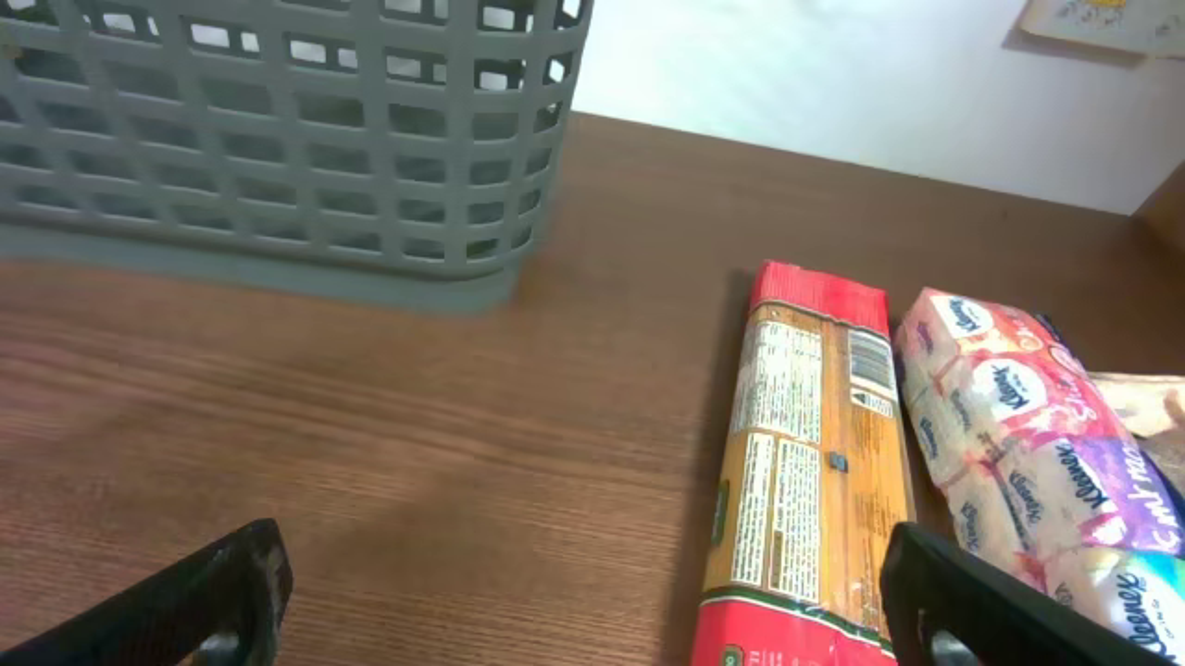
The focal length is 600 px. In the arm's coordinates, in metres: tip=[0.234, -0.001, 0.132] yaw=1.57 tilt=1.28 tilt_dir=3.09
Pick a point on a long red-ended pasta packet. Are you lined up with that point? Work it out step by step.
Long red-ended pasta packet: at (811, 500)
Where the gripper would land if lowered straight down: below the picture
Offset right in the picture ≈ 0.112 m
Offset up in the picture ≈ 0.092 m
Picture right, in the arm's axes = (cos(yaw), sin(yaw)) = (cos(1.57), sin(1.57)) = (0.001, 1.000)
Picture up, in the arm's axes = (-sin(yaw), cos(yaw)) = (-1.000, 0.001)
Move = offset right · picture right + offset up · picture up = 0.112 · (0.001, 1.000) + 0.092 · (-1.000, 0.001) = (-0.092, 0.112) m
Goal = tip + move = (0.234, -0.001) + (-0.092, 0.112) = (0.142, 0.111) m
Length of the move = √((-0.092)² + 0.112²) = 0.145 m
Lined up (within 0.02 m)? 0.145 ≥ 0.02, so no
